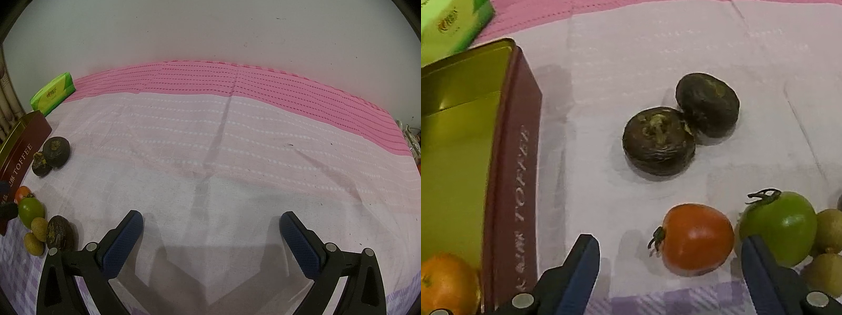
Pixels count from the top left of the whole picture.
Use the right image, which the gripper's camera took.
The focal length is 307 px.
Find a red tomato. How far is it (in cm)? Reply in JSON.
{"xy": [697, 239], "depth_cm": 12.7}
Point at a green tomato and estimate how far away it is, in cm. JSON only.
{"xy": [780, 234], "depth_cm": 12.2}
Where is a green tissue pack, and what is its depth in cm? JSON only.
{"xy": [436, 22], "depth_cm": 20.0}
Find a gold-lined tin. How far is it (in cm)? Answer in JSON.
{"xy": [510, 173], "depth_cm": 13.7}
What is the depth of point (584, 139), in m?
0.186
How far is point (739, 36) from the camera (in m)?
0.234
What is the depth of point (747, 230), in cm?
13.1
